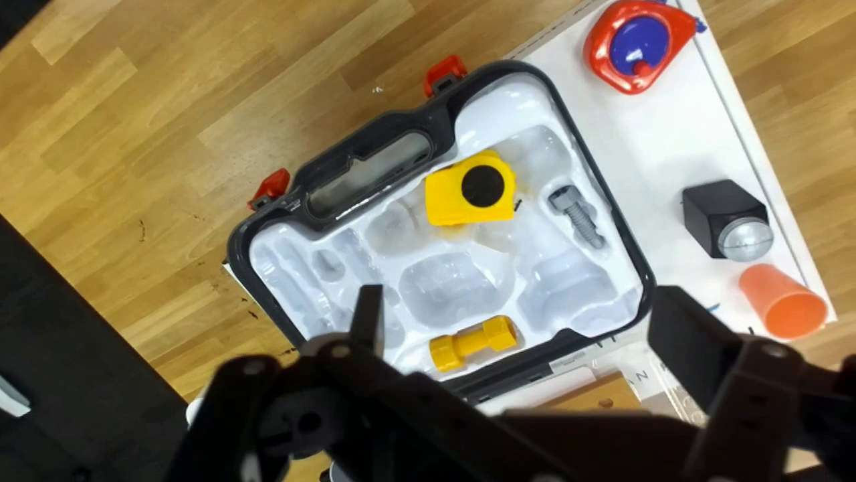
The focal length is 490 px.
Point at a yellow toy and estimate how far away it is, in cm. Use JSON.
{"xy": [471, 188], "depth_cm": 34.5}
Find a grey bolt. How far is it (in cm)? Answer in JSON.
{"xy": [566, 198], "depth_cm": 32.7}
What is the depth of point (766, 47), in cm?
42.8
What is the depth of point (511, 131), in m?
0.313
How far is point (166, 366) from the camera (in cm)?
63.9
